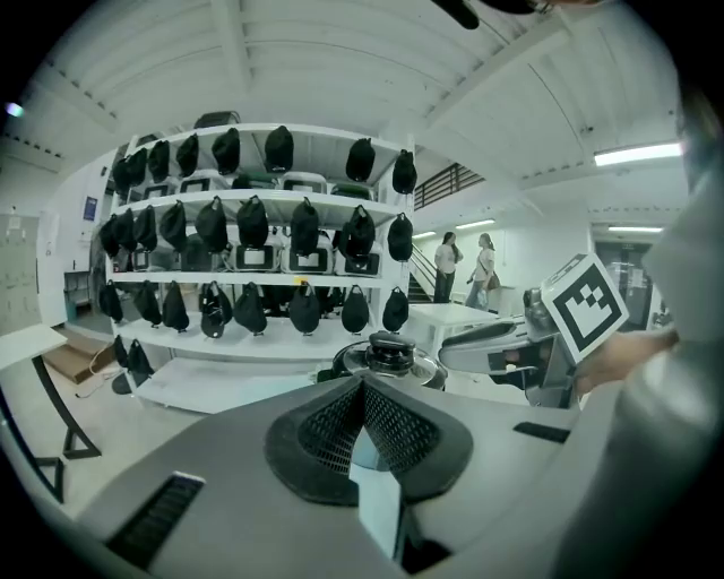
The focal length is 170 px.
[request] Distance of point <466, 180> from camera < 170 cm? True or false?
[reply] False.
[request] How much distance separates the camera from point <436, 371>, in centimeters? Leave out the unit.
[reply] 32.1
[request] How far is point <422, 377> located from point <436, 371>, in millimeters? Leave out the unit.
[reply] 40
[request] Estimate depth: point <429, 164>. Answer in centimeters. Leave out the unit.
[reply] 350.1
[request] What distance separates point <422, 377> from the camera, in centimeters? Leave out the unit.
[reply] 30.3
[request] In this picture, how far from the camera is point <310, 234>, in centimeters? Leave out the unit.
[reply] 73.9
